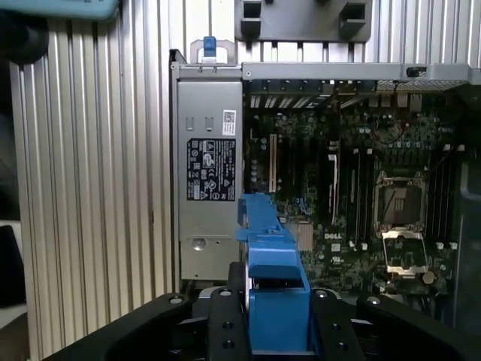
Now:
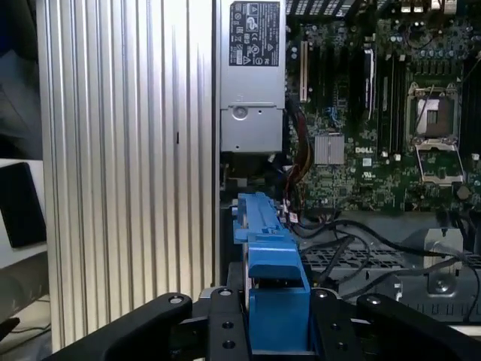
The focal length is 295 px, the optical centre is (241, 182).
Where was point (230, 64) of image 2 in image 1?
[188, 199]
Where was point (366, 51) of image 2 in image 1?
[330, 156]
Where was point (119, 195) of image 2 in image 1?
[97, 273]
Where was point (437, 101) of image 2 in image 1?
[404, 190]
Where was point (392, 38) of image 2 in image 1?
[361, 130]
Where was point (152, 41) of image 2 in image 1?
[126, 126]
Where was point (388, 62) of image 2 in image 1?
[355, 156]
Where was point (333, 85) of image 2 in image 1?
[302, 174]
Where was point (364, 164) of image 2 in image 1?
[332, 249]
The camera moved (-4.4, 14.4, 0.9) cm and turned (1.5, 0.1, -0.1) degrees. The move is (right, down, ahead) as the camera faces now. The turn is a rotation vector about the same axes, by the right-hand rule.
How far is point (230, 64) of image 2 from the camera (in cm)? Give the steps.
Same point in image 1: (188, 199)
Lens distortion: small
Without the rotation = (188, 199) rotated by (-1.5, -0.1, 0.1) degrees = (187, 207)
Disparity in y = 207 − 64 = 143 px
Pixels from centre = 207 − 182 = 25 px
Depth = (focal length × move down − pixels from centre × move ahead) / disparity = (295 × 14.4 − 25 × 0.9) / 143 = (4248 − 22.5) / 143 = 4225.5 / 143 = 29.5 cm
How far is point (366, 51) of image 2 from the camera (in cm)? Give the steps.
Same point in image 1: (330, 156)
Lens distortion: small
Without the rotation = (330, 156) rotated by (-1.5, -0.1, 0.1) degrees = (329, 164)
Disparity in y = 164 − 51 = 113 px
Pixels from centre = 164 − 182 = -18 px
Depth = (focal length × move down − pixels from centre × move ahead) / disparity = (295 × 14.4 − (-18) × 0.9) / 113 = (4248 − (-16.2)) / 113 = 4264.2 / 113 = 37.7 cm
